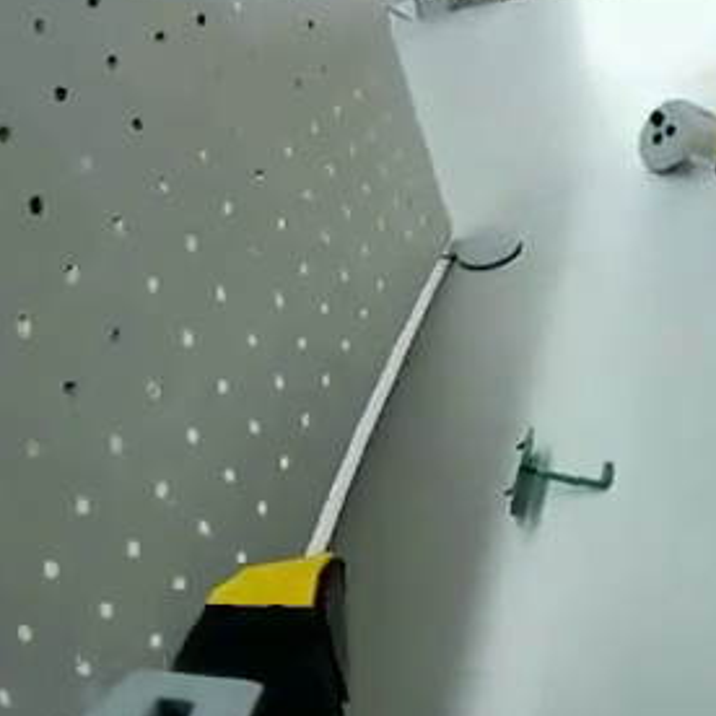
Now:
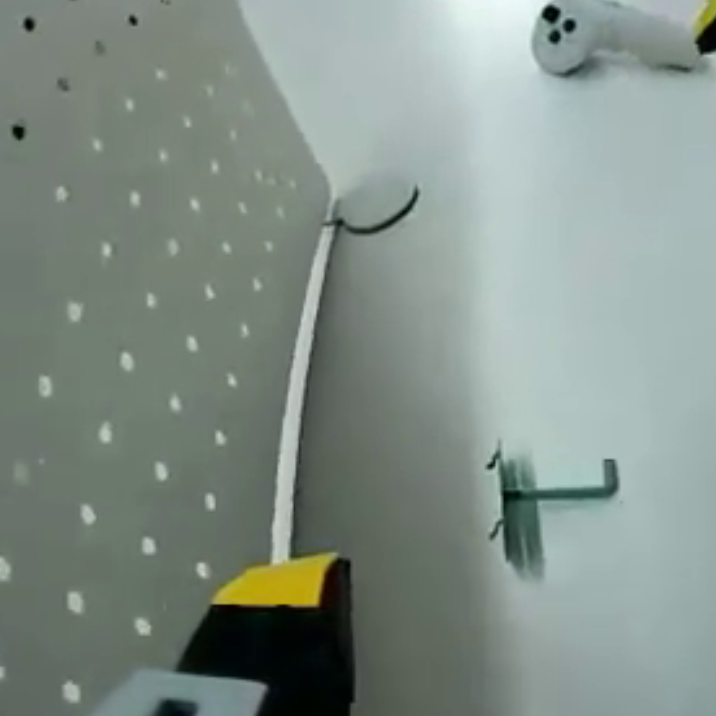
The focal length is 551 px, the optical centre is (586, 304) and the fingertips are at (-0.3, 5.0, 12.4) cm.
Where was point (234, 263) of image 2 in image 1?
[340, 259]
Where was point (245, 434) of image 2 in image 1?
[325, 418]
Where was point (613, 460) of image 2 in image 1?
[612, 464]
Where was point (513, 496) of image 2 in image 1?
[530, 471]
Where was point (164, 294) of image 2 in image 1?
[275, 272]
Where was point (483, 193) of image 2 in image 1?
[575, 254]
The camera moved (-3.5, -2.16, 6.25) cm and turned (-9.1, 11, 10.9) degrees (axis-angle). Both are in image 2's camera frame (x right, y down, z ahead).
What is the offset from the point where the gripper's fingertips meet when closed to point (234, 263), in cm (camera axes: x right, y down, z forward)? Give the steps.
In image 1: (340, 259)
Lens distortion: too large to triangulate
Estimated depth ≈ 20.3 cm
Right of the camera ≈ -15.2 cm
Down from the camera ≈ -1.8 cm
From the fingertips = (right, down, depth) − fingertips = (-15.2, -1.8, 20.3) − (-0.3, 5.0, 12.4) = (-14.9, -6.8, 7.9) cm
Between the fingers? no
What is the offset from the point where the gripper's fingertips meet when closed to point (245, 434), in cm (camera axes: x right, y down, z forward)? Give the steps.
In image 1: (325, 418)
Lens distortion: too large to triangulate
Estimated depth ≈ 18.5 cm
Right of the camera ≈ -13.6 cm
Down from the camera ≈ 5.2 cm
From the fingertips = (right, down, depth) − fingertips = (-13.6, 5.2, 18.5) − (-0.3, 5.0, 12.4) = (-13.3, 0.2, 6.1) cm
Between the fingers? no
